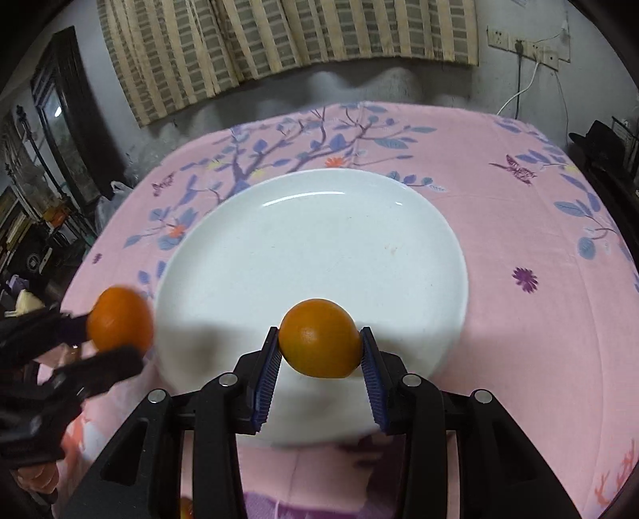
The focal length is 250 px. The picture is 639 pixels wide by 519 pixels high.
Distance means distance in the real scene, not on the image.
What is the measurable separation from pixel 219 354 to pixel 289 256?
105mm

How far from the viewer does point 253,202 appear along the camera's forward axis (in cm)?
25.7

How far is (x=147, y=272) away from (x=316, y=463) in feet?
0.937

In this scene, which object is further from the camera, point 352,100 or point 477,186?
point 352,100

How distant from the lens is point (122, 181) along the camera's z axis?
1.029 m

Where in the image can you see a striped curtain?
[279,36]

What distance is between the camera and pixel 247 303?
0.655 ft

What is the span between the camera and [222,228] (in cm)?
24.7

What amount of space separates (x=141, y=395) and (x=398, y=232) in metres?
0.283

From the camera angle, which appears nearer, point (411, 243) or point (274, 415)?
point (274, 415)

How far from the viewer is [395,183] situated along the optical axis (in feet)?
0.696

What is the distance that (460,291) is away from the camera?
0.138 metres

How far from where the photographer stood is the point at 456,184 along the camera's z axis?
0.241 m

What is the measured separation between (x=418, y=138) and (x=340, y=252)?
0.826 ft

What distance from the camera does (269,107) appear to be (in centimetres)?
80.5

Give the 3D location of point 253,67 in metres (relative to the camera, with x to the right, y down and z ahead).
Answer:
(-0.212, -0.636, 0.545)

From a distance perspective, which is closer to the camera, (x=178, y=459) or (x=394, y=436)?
(x=178, y=459)

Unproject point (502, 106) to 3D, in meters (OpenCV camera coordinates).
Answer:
(0.689, -0.629, 0.579)
